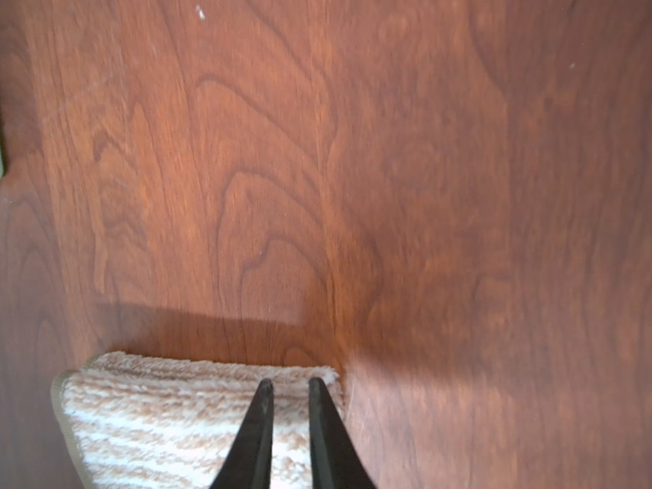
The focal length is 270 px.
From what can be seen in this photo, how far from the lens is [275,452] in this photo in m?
0.108

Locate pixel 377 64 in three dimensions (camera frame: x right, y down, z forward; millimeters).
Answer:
(19, -63, 105)

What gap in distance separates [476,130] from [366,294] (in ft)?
0.223

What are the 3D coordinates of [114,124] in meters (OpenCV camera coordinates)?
(-0.104, -0.055, 0.123)

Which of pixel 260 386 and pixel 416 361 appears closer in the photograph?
pixel 260 386

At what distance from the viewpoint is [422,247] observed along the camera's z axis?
0.357 ft

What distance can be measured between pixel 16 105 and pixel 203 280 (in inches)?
5.59

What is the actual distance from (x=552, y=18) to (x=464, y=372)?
0.382ft

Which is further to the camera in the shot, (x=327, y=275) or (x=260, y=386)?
(x=327, y=275)

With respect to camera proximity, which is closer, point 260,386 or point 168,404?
point 260,386

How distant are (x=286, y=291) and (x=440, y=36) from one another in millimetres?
106

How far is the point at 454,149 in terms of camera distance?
0.342 feet

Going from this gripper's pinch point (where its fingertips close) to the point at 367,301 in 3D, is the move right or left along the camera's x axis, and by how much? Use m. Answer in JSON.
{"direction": "right", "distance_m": 0.026}

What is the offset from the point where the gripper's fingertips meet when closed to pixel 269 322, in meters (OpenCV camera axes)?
(-0.016, -0.017, 0.025)

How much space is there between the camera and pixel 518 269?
0.105 metres

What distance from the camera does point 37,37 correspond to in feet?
0.411

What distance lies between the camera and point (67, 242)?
0.134m

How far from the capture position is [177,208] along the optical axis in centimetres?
12.2

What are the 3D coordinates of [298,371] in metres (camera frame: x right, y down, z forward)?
(-0.013, 0.051, 0.117)

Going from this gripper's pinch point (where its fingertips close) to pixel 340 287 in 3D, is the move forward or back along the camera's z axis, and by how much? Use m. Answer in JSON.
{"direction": "forward", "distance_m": 0.019}

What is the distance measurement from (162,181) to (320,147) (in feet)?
0.251

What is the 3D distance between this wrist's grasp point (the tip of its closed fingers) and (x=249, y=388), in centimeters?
2.8

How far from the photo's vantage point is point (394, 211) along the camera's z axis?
0.357 ft

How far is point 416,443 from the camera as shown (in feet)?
0.381

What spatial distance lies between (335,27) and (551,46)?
7.2 cm
